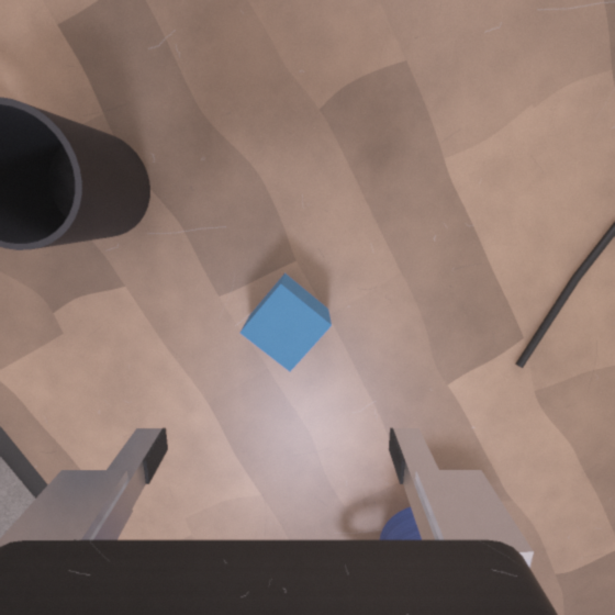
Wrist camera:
Which one is more in the foreground, the block seen at 287,323 or the spot at 257,517? The block seen at 287,323
Give the depth of the mug seen at 51,180 relative to the camera. In inches, please. Roughly 10.0 inches
Compare the spot at 3,494 with the spot at 538,258: which one is closer to the camera? The spot at 538,258
Roughly how much farther back than the spot at 45,605 is the spot at 136,159? In inches, please. Roughly 7.1 inches
Compute the depth of the spot at 565,507 in camera coordinates. In inches, please. Roughly 12.6 inches
